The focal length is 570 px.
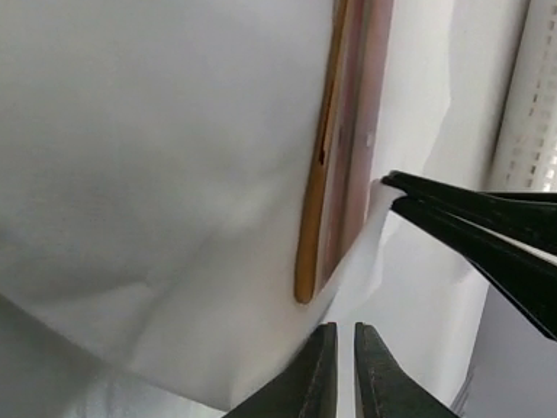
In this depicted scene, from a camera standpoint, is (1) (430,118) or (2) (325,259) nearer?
(2) (325,259)

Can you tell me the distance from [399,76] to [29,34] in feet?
0.513

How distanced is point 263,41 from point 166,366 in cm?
7.4

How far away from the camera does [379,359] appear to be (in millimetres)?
110

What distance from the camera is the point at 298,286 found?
0.570ft

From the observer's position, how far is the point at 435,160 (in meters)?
0.295

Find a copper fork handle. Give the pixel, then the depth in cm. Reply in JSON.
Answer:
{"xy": [322, 161], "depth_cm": 16.8}

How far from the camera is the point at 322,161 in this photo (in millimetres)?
168

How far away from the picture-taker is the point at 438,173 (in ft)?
1.011

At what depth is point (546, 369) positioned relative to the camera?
700 millimetres

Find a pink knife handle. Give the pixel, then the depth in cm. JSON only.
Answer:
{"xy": [369, 74], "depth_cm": 18.3}

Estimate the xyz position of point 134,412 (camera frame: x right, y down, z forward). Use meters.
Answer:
(-0.030, 0.042, 0.115)

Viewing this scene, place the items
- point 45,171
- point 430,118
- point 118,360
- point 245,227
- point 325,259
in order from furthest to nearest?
point 430,118 > point 325,259 > point 245,227 > point 118,360 > point 45,171

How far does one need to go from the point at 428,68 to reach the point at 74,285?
195 millimetres

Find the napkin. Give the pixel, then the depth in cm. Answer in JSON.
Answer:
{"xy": [100, 132], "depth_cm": 9.4}

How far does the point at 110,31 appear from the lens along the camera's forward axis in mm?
92

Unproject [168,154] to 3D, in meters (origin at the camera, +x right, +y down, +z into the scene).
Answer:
(-0.020, -0.010, 0.109)

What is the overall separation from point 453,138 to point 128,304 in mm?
255

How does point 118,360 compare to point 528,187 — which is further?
point 528,187

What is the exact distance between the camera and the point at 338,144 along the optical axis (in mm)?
174
